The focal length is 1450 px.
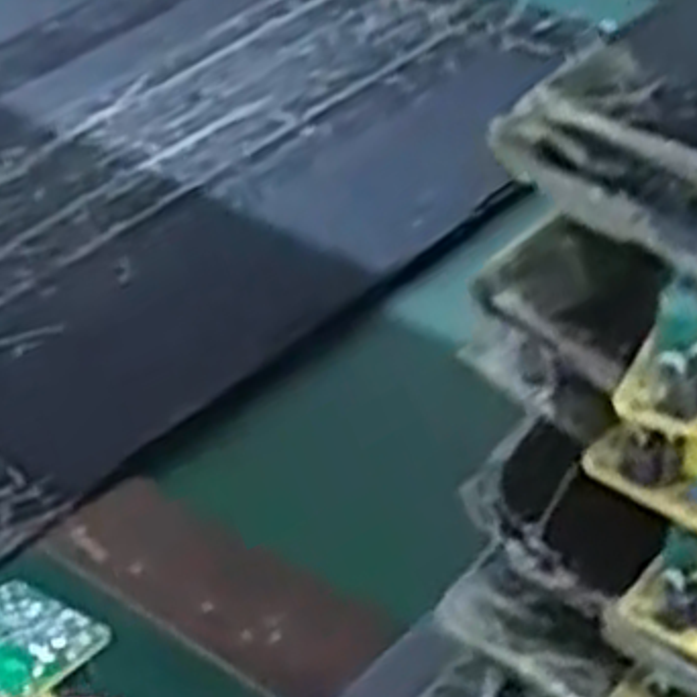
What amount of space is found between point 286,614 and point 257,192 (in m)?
0.238

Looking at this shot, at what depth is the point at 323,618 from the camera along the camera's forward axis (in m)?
0.468

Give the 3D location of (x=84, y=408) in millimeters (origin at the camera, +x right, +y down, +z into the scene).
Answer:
(-97, 22, 526)

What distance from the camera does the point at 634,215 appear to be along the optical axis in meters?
0.253

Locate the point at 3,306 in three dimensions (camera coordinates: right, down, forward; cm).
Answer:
(-13.8, -1.7, 57.6)

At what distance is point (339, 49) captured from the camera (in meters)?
0.749

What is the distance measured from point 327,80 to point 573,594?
18.13 inches

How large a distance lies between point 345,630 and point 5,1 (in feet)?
1.496

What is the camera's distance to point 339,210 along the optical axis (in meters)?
0.638

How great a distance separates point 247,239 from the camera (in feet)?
2.034

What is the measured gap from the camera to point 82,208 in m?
0.633

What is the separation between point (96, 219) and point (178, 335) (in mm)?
92

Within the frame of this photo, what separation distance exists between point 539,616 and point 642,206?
114 mm

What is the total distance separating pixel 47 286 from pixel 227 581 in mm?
174

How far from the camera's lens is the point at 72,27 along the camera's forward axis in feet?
2.505

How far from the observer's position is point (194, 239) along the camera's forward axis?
61.7 centimetres

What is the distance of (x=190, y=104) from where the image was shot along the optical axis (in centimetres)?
70.3

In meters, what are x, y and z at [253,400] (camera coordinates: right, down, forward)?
(-0.036, 0.020, 0.545)
